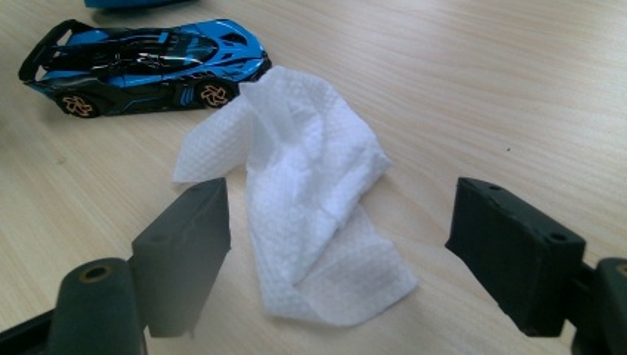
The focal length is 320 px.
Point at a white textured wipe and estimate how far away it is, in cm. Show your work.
Location: (289, 129)
Endpoints: (234, 101), (382, 309)
Size in the image = √((382 - 234)² + (309 - 101)²) = 255 px
Physical size ≈ 11.7 cm
Distance from the camera = focal length × physical size / size in the image = 320 × 11.7 / 255 = 14.7 cm
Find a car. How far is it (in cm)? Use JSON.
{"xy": [110, 71], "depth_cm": 20.0}
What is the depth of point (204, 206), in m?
0.08
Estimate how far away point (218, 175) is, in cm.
17.2
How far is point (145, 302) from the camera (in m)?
0.06
